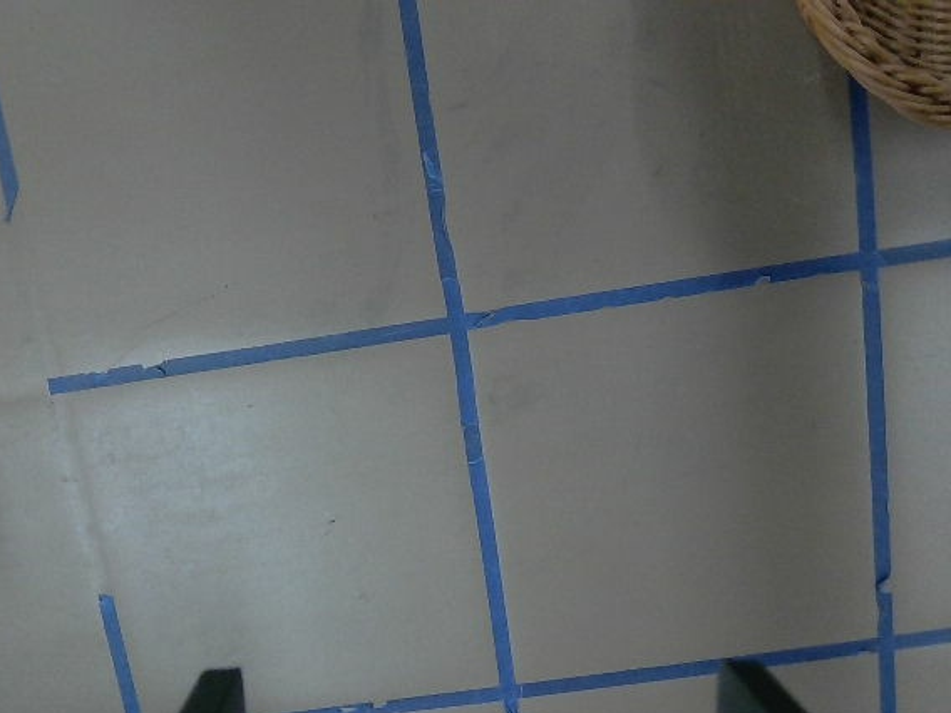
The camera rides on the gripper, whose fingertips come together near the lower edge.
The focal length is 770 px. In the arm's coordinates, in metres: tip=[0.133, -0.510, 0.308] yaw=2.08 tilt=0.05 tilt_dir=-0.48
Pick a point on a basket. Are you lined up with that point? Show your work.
Basket: at (901, 71)
Spot straight below the gripper: (463, 435)
Offset right in the picture ≈ 0.199 m
Offset up in the picture ≈ 0.183 m
Picture right, in the arm's axes = (cos(yaw), sin(yaw)) = (cos(2.08), sin(2.08)) = (-0.487, 0.873)
Picture up, in the arm's axes = (-sin(yaw), cos(yaw)) = (-0.873, -0.487)
Move = offset right × picture right + offset up × picture up = 0.199 × (-0.487, 0.873) + 0.183 × (-0.873, -0.487) = (-0.257, 0.085) m
Target = tip + move = (0.133, -0.510) + (-0.257, 0.085) = (-0.124, -0.425) m
Distance to move = √((-0.257)² + 0.085²) = 0.271 m
Lined up (within 0.02 m)? 0.271 ≥ 0.02, so no
